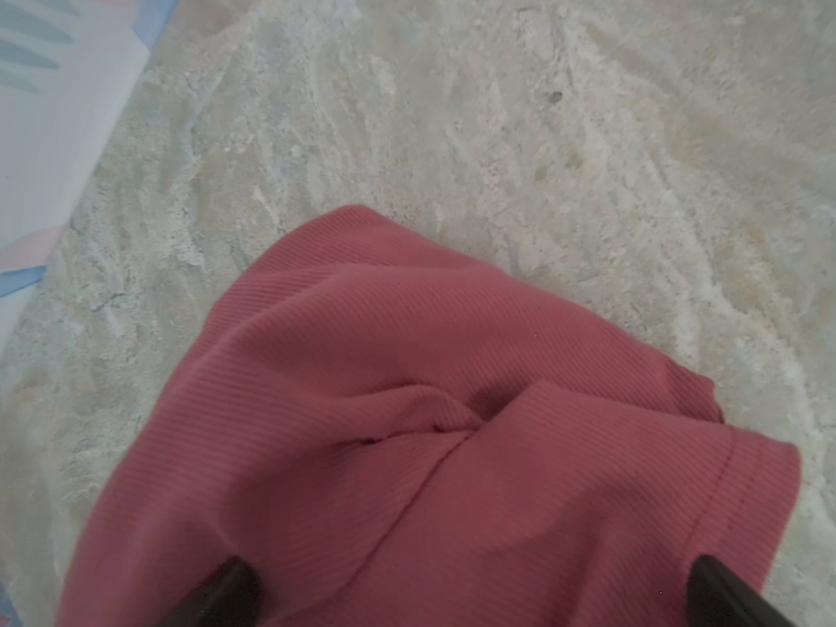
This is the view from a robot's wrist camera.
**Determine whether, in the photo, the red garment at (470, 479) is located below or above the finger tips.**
above

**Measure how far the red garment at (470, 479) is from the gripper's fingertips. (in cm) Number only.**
2.0

